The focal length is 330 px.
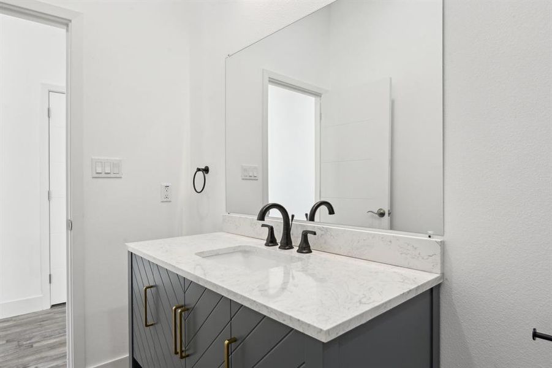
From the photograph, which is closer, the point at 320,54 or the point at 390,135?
the point at 390,135

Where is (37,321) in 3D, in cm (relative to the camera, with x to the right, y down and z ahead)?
(-194, 112, 265)

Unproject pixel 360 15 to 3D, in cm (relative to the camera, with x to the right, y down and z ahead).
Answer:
(32, -65, 125)

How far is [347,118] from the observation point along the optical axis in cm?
130

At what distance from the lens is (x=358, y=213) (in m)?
1.25

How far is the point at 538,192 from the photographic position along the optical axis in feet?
2.73

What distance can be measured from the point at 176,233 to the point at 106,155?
0.64 metres

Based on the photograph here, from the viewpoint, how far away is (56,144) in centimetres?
301

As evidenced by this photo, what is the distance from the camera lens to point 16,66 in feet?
9.26

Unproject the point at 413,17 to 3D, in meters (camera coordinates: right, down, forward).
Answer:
(0.46, -0.55, 1.08)

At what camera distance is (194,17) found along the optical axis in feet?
7.23

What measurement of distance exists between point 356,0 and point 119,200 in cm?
160

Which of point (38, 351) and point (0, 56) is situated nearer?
point (38, 351)

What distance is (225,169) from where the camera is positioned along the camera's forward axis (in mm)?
1943

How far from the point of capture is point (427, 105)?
105 cm

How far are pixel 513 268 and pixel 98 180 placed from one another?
75.4 inches

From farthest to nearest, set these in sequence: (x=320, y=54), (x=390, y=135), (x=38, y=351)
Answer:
(x=38, y=351)
(x=320, y=54)
(x=390, y=135)

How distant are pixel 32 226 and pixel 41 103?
1.10 m

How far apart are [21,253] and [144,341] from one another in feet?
6.97

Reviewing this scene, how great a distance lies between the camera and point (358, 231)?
1.21m

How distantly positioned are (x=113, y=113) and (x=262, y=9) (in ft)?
3.37

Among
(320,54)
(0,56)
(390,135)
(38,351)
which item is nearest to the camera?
(390,135)

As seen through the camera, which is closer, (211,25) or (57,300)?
(211,25)
